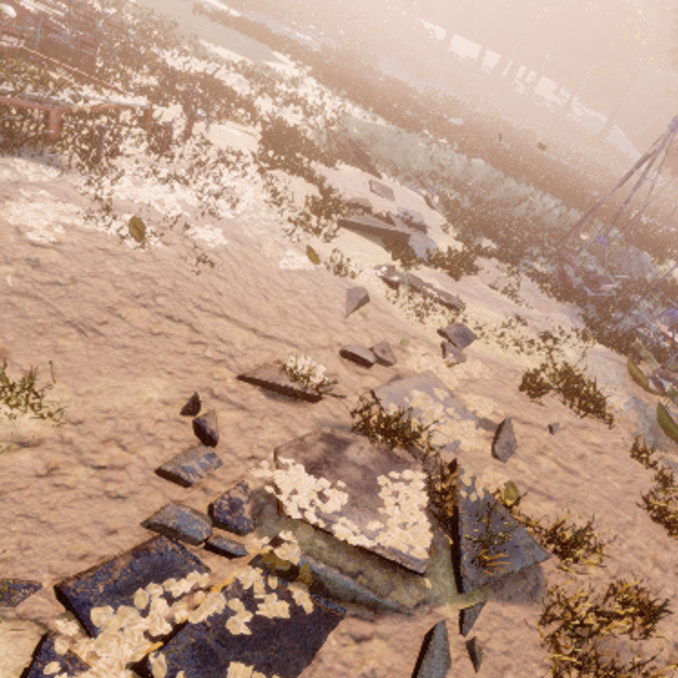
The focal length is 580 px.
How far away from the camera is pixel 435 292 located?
1434 cm

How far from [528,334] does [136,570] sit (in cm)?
1162

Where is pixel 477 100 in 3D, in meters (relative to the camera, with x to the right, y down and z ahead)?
(13.60, -22.40, 56.79)

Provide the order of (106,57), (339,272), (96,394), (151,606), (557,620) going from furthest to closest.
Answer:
(106,57) → (339,272) → (96,394) → (557,620) → (151,606)

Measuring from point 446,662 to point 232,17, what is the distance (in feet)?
110

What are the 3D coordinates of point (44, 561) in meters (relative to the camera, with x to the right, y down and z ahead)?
(-2.56, 2.00, 5.41)

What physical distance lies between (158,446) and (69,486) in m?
1.07

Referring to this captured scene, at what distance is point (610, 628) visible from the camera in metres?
6.45

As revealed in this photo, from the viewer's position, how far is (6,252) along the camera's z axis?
8.76 metres

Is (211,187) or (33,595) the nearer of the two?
(33,595)

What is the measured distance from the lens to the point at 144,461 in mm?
6767

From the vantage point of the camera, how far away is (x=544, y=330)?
15.3 m

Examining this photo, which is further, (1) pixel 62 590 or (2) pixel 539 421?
(2) pixel 539 421

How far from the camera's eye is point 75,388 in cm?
741

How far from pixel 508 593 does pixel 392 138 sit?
71.5 feet

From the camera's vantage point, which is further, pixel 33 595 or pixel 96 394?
pixel 96 394

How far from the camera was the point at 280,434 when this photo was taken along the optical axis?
793 centimetres

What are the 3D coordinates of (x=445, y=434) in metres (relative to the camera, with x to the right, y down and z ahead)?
(1.76, 1.58, 9.23)

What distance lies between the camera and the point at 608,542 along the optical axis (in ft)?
26.2

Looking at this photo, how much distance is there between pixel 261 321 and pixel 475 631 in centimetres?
617

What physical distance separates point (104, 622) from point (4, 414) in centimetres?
263

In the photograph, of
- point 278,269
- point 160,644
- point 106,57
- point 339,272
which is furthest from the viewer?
point 106,57

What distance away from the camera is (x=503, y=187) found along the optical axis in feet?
91.0
